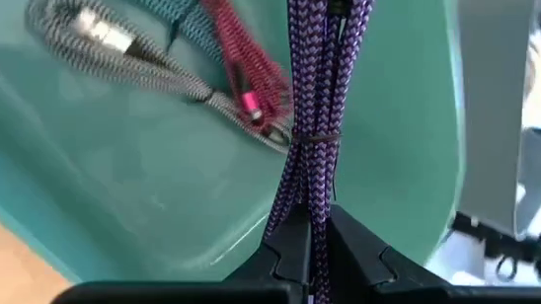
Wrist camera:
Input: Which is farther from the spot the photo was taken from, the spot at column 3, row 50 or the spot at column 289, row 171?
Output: spot at column 3, row 50
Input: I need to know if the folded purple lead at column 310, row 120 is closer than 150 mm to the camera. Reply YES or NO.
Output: YES
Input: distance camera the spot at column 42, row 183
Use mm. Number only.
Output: 160
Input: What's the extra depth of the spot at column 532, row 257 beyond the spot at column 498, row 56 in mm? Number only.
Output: 351
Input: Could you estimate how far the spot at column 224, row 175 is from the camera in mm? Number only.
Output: 231
